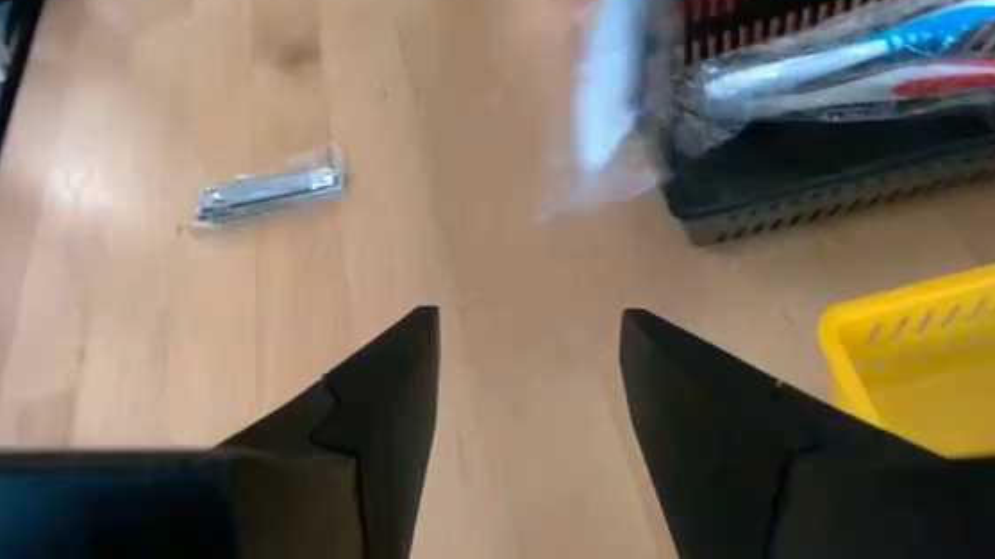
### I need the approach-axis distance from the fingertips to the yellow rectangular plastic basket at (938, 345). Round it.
6 centimetres

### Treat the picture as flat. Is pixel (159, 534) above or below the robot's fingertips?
below

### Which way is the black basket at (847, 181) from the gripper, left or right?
right

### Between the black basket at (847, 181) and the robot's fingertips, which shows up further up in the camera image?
the black basket at (847, 181)

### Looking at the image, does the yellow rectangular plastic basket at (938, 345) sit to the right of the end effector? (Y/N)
Y

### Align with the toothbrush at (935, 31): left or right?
right

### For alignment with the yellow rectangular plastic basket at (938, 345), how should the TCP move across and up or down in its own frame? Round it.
13 centimetres right / 4 centimetres down

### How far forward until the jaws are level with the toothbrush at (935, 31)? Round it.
11 centimetres

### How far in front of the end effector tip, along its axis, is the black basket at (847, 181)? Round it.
8 centimetres

